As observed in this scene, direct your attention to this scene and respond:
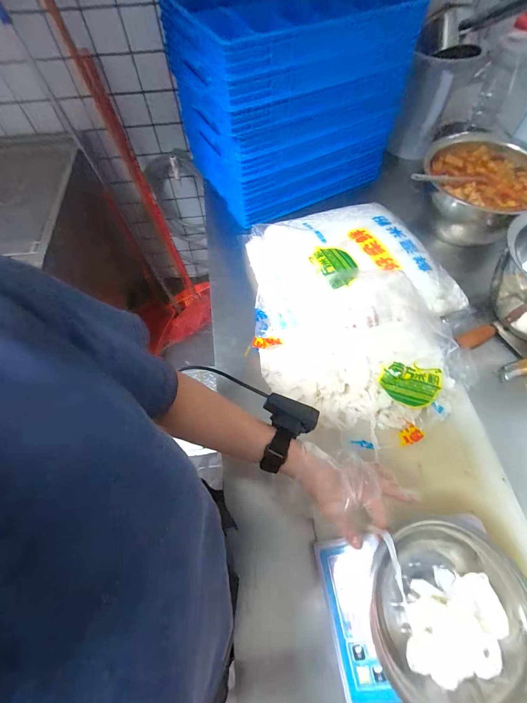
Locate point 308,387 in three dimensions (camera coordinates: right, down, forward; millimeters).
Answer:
(78, 61, 555)

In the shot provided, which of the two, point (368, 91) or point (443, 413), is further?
point (368, 91)

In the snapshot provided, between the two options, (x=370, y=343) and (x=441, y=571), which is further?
(x=370, y=343)

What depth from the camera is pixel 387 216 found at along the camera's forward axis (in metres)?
0.712

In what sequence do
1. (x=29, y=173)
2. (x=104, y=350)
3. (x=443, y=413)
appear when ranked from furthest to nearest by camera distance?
(x=29, y=173) → (x=443, y=413) → (x=104, y=350)

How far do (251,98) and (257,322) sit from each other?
411mm

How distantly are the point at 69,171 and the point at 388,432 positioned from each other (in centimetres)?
152.1

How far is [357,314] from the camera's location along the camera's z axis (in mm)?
595

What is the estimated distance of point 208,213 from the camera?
4.762 feet

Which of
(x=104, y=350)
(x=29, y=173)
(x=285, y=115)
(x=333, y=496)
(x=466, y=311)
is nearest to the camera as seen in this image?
(x=104, y=350)

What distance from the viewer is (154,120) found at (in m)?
1.179

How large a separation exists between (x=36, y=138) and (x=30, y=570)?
157.4cm

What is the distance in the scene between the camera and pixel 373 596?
1.361 feet

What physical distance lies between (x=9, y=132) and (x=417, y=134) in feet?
4.668

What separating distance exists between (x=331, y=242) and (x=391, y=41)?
375 mm

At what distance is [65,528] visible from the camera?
0.541 feet

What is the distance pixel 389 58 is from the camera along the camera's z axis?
60.1cm

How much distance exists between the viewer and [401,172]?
867 millimetres

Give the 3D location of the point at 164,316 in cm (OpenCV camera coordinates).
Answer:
(-48.3, -17.4, 154.7)

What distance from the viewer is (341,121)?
70.3 cm

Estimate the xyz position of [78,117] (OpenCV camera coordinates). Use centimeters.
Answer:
(-67.7, -86.3, 113.2)

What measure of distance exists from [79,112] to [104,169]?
0.661 feet
